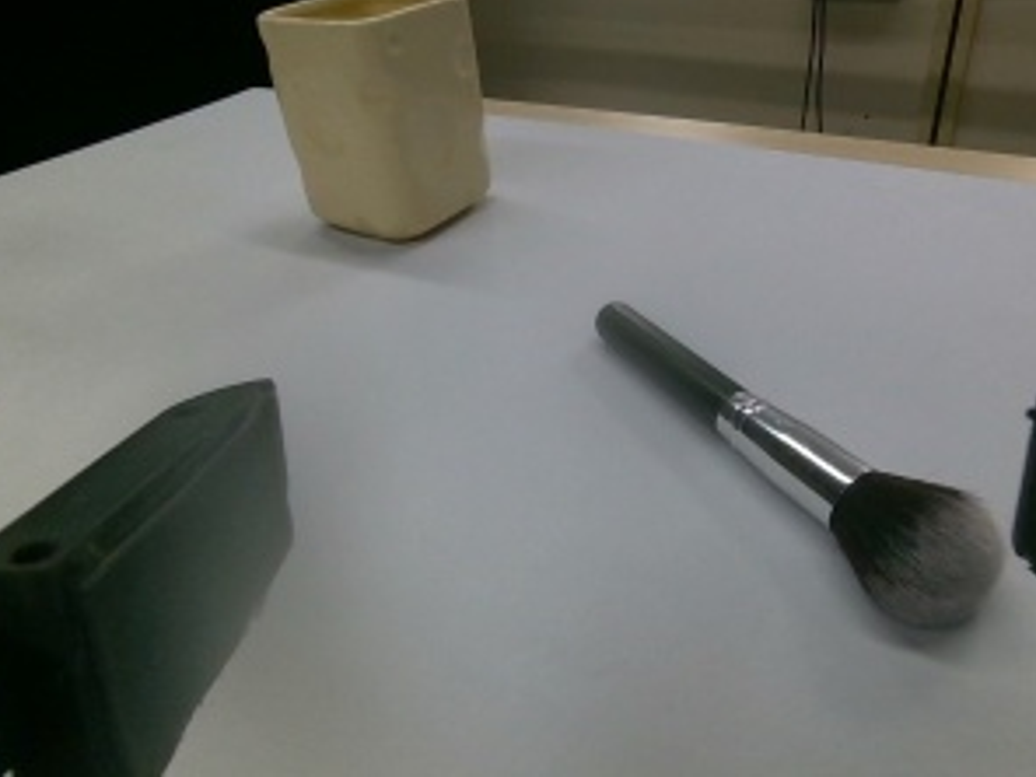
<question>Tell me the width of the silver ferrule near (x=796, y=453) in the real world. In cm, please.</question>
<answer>2.0 centimeters</answer>
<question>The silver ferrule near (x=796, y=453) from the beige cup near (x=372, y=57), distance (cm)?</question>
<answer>24.9 centimeters</answer>
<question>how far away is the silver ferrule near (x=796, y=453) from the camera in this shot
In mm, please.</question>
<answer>218 millimeters</answer>
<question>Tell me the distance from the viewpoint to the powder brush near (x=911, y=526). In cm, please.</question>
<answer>18.1 centimeters</answer>
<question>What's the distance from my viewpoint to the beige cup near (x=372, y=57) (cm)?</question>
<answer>33.3 centimeters</answer>
